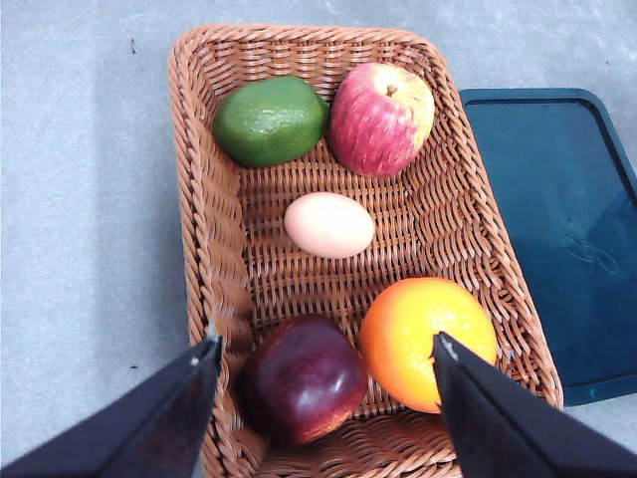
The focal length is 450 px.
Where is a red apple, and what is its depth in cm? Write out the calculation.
Position in the image: (381, 117)
Endpoints: (362, 174), (398, 67)
Size in pixels = √((398 - 362)² + (174 - 67)²) = 113 px
True size ≈ 7.6 cm
Depth = focal length · true size / size in pixels = 450 · 7.6 / 113 = 30.3 cm
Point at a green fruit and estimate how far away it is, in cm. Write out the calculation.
Position in the image: (271, 119)
Endpoints: (216, 139), (326, 103)
Size in pixels = √((326 - 216)² + (139 - 103)²) = 116 px
True size ≈ 8.0 cm
Depth = focal length · true size / size in pixels = 450 · 8.0 / 116 = 31.0 cm
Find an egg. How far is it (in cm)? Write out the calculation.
Position in the image: (328, 224)
Endpoints: (285, 225), (374, 225)
Size in pixels = 374 - 285 = 89 px
True size ≈ 5.9 cm
Depth = focal length · true size / size in pixels = 450 · 5.9 / 89 = 29.8 cm
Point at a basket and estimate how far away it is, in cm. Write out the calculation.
Position in the image: (251, 281)
Endpoints: (185, 261), (507, 237)
Size in pixels = √((507 - 185)² + (261 - 237)²) = 323 px
True size ≈ 19.7 cm
Depth = focal length · true size / size in pixels = 450 · 19.7 / 323 = 27.4 cm
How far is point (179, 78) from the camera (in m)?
0.286
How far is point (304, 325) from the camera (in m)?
0.242
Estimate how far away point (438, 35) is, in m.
0.443
